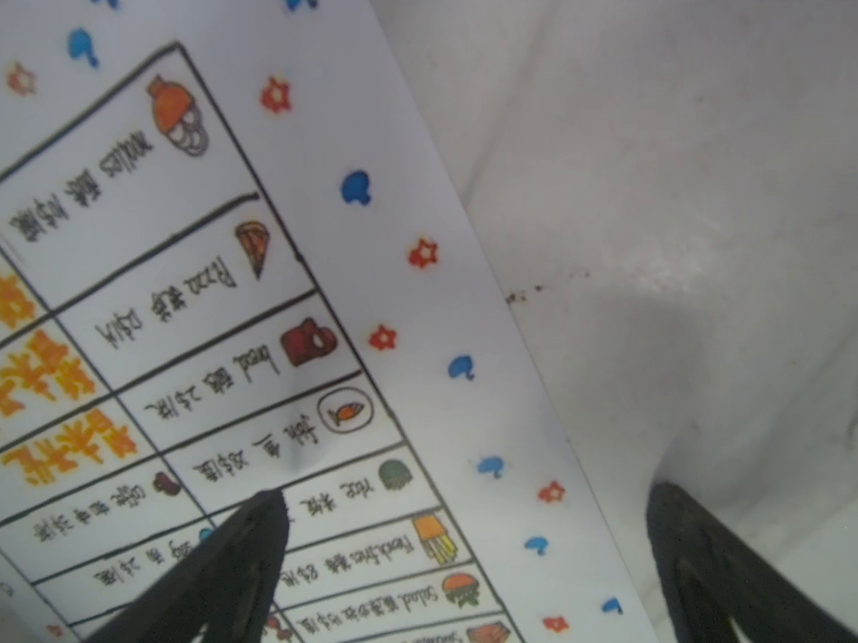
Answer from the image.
What advance is still needed to bring the fingertips level with the sheet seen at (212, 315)? Answer in cm. Reply in plain English. Depth-wise, along the approach, the sheet lies in front of the fingers by 2.0 centimetres.
Is the sheet positioned to the left or right of the gripper in this frame? Reply in plain English. To line up with the sheet, the gripper must shift left.
Determine, in the wrist camera frame, whether the TCP must shift up or down to point straight at the sheet. Reply in plain English. As shown by the wrist cam, the gripper reaches the sheet in aim by moving up.
